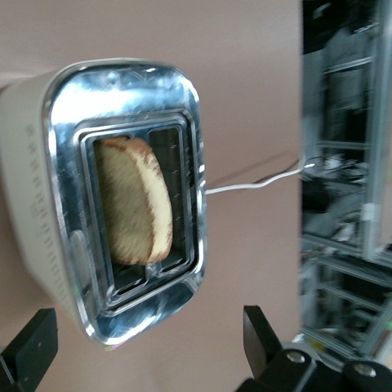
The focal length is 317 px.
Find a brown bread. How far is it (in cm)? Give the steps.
Pixel: (133, 201)
Endpoints: (126, 137), (146, 265)
Size in the image = √((146 − 126)² + (265 − 137)²) = 130 px
True size ≈ 10.3 cm
Distance = focal length × true size ÷ size in the image = 317 × 10.3 ÷ 130 = 25.1 cm
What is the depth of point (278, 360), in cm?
10.3
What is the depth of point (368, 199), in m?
1.335
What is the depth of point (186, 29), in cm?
49.3
